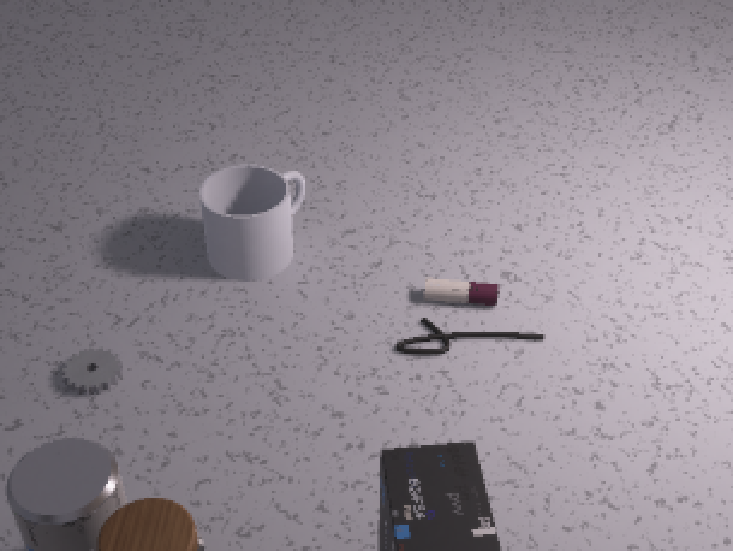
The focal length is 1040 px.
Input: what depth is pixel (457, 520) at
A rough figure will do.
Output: 613 millimeters
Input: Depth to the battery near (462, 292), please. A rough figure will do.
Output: 986 millimeters
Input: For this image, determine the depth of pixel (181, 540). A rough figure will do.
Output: 616 millimeters
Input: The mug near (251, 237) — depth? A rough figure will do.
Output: 989 millimeters
